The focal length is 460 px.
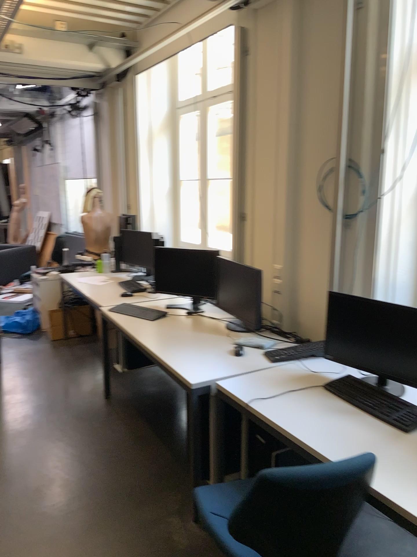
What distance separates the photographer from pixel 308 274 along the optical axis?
2.86m

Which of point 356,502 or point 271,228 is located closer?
point 356,502

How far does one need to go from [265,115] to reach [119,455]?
93.2 inches

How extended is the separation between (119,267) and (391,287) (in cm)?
285

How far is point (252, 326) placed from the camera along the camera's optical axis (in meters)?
2.86

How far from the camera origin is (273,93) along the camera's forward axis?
9.82 ft

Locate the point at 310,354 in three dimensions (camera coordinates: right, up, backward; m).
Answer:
(0.55, -0.44, -2.48)

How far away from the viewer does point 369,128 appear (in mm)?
2422

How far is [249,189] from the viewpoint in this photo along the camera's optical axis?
10.8 ft

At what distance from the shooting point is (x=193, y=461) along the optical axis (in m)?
2.25

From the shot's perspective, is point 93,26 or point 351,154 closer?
point 351,154

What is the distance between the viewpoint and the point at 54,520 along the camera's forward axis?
2301 mm

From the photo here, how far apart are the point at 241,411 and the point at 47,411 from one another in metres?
1.99

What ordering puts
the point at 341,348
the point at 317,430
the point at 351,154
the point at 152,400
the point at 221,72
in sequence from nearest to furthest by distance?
the point at 317,430 < the point at 341,348 < the point at 351,154 < the point at 152,400 < the point at 221,72

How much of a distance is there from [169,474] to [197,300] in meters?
1.23

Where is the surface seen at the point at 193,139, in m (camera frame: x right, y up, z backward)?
(-0.15, 1.39, -4.85)

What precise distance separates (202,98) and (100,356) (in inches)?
108

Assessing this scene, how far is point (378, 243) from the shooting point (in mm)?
2633

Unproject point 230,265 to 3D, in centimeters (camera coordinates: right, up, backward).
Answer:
(15, 5, -304)

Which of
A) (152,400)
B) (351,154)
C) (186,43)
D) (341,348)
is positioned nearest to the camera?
(341,348)

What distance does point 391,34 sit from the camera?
2.37 m

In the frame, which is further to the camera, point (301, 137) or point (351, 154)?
point (301, 137)

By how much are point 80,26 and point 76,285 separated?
2.53 metres
